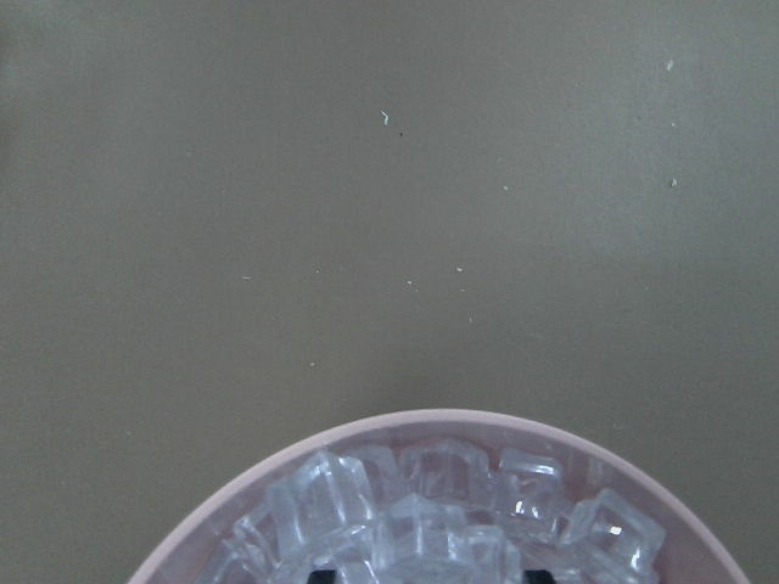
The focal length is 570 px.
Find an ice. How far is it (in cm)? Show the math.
Position in the image: (325, 498)
Endpoints: (273, 517), (367, 478)
Size in the image = √((367 - 273)² + (517 - 478)²) = 102 px
Physical size ≈ 2.9 cm
Distance = focal length × physical size / size in the image = 570 × 2.9 / 102 = 16.2 cm
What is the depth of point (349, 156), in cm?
27.4
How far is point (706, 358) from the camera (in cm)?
27.7
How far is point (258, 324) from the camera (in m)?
0.250
